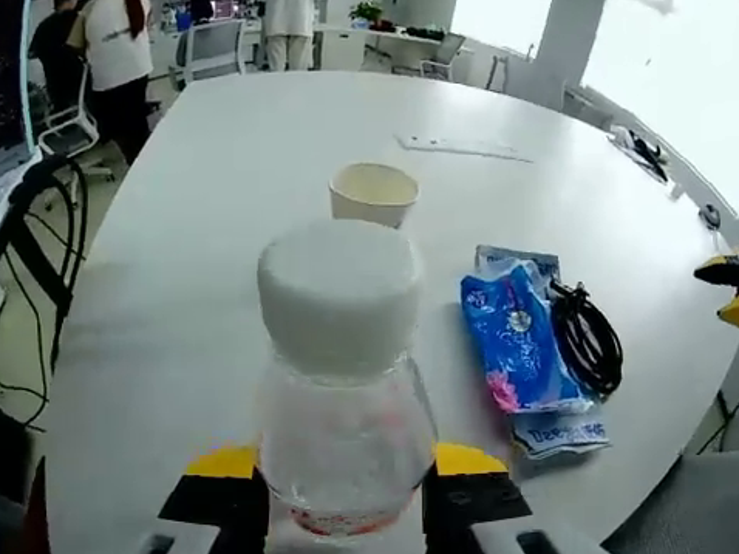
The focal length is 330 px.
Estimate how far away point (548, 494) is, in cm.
17.9
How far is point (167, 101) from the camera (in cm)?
269.4
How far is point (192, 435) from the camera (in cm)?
19.3
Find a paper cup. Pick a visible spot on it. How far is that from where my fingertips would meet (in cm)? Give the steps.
Where the fingertips would meet: at (339, 429), depth ~ 12.4 cm
Paper cup: at (378, 194), depth ~ 27.3 cm
Ahead = object depth - fingertip depth = 27.3 - 12.4 = 14.9 cm
Right of the fingertips ~ 3.1 cm
Down from the fingertips ~ -14.6 cm
Total distance = sqrt(ahead**2 + right**2 + down**2) = sqrt(14.9**2 + 3.1**2 + (-14.6)**2) = 21.1 cm
